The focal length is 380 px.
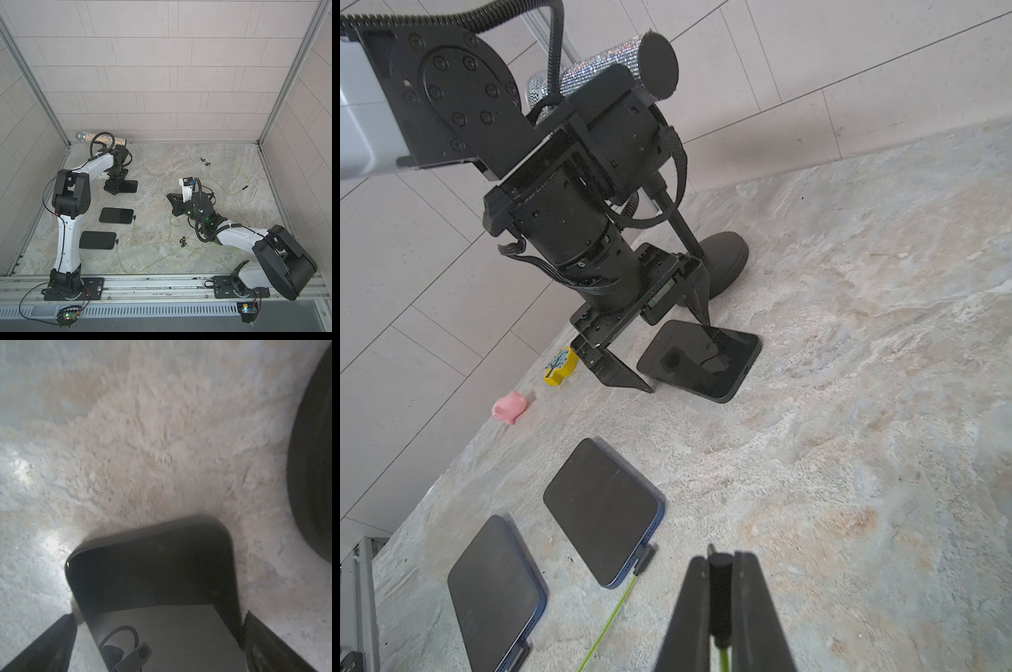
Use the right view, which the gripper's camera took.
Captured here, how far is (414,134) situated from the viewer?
0.785 ft

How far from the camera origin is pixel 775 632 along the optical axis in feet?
0.213

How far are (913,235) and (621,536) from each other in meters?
0.348

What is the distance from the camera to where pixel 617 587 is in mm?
283

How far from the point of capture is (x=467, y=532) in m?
0.456

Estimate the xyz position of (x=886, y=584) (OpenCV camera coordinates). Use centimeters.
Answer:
(11.1, 12.2, 18.0)

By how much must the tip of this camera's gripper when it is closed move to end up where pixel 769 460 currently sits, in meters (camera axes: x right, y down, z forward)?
(0.058, 0.032, 0.178)

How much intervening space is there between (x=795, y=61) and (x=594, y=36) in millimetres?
342

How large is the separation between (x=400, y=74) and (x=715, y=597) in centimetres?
28.2

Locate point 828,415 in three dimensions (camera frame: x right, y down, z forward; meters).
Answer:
(0.112, 0.054, 0.261)

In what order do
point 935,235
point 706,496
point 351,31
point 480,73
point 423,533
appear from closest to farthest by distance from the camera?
point 351,31
point 480,73
point 706,496
point 935,235
point 423,533

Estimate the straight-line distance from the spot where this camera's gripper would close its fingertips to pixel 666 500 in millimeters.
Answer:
227

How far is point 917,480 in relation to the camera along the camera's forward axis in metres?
0.200

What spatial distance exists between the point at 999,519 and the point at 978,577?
0.029m

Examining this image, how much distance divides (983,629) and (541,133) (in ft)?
1.180

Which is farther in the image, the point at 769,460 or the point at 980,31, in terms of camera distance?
the point at 980,31

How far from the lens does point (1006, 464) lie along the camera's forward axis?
178 mm

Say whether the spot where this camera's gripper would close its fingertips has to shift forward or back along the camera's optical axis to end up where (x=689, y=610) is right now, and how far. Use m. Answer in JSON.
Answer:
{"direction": "back", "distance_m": 0.020}

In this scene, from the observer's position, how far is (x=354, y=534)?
60.9 cm

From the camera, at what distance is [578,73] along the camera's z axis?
1.158 ft

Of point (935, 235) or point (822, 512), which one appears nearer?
point (822, 512)

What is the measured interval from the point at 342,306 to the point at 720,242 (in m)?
0.521

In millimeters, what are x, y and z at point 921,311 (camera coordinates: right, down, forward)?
(187, -17, 267)

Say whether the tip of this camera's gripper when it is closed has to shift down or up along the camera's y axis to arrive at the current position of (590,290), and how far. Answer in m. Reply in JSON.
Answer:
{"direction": "up", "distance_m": 0.090}

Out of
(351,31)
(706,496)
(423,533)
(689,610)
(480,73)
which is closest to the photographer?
(689,610)

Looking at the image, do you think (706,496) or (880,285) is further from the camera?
(880,285)

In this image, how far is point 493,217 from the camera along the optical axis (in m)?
0.283
